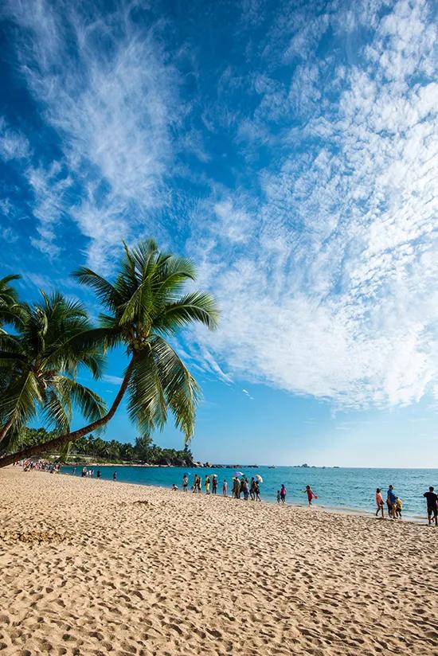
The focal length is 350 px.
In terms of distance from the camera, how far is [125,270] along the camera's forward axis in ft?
29.7

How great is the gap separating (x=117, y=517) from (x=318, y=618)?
27.5 ft

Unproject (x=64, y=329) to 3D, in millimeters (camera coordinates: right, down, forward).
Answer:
(-4296, 33, 9820)

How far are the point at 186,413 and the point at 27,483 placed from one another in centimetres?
2469

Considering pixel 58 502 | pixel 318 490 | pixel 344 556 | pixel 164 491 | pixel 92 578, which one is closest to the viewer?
pixel 92 578

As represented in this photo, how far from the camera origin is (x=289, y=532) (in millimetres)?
11531

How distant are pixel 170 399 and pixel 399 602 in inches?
227

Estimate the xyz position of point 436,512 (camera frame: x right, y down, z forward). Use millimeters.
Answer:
(9274, 7879, 15055)

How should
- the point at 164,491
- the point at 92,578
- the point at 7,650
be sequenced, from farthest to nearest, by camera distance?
the point at 164,491
the point at 92,578
the point at 7,650

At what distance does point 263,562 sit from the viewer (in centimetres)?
754

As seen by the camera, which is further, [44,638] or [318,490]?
[318,490]

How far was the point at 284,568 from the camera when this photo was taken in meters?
7.23

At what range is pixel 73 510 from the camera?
12.6m

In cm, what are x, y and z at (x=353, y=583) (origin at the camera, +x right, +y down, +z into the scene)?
(251, 475, 655)

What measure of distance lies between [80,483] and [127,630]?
3049 centimetres

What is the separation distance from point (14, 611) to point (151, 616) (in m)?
1.70

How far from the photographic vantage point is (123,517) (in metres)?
11.8

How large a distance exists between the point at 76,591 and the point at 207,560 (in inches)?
123

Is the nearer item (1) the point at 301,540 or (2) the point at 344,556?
(2) the point at 344,556

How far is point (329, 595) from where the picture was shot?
19.1 ft

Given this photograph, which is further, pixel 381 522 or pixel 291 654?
pixel 381 522

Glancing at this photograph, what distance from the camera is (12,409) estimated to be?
6.89m

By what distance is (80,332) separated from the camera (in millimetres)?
8969
